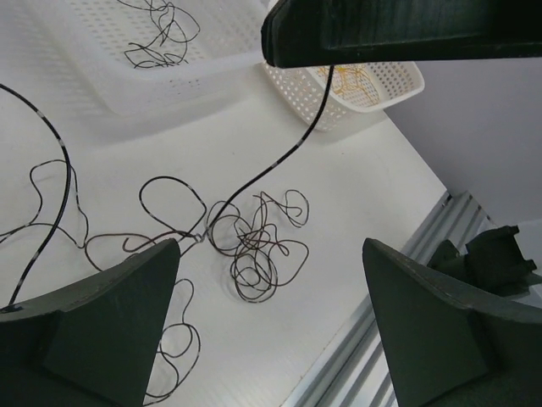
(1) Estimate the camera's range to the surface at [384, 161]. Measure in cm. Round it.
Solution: Around 62 cm.
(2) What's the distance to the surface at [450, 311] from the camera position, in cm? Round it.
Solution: Around 8 cm.
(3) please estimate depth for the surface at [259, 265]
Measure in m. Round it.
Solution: Around 0.38 m.
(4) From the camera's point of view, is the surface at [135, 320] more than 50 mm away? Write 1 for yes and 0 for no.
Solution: 1
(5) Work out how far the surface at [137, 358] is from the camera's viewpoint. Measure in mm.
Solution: Around 105 mm.
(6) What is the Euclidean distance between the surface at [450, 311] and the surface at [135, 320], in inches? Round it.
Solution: Around 4 in.
